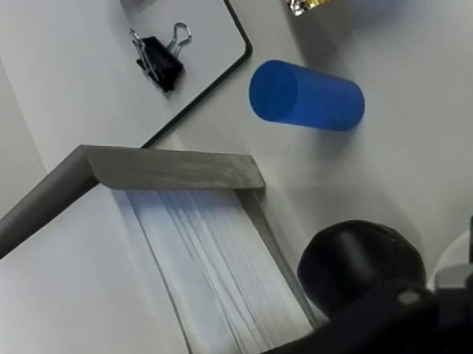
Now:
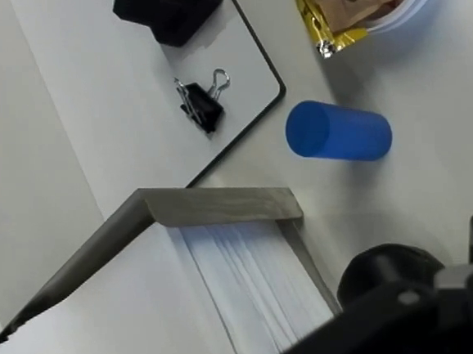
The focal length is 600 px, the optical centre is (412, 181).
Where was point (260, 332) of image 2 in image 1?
[211, 308]
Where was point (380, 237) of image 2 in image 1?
[347, 213]
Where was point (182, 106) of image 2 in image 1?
[138, 61]
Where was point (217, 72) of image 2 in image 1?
[178, 26]
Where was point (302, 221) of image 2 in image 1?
[263, 191]
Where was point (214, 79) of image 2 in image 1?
[175, 34]
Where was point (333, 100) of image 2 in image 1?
[303, 62]
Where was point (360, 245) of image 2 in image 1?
[324, 220]
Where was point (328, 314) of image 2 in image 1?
[286, 291]
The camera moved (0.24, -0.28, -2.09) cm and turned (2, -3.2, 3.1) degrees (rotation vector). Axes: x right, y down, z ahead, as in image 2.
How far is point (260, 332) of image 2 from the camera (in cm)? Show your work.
In image 1: (211, 308)
Lens distortion: small
With the camera's turn undone = (211, 308) rotated by (-2, 3.2, -3.1) degrees = (254, 337)
Shift in x = 254 - 260 = -6 px, too small to triangulate
Depth by eye ≈ 31.9 cm
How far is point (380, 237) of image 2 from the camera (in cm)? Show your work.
In image 1: (347, 213)
Lens distortion: small
With the camera's turn undone = (347, 213) rotated by (-2, 3.2, -3.1) degrees = (383, 236)
Shift in x = 383 - 380 = 3 px, too small to triangulate
Depth by eye ≈ 36.5 cm
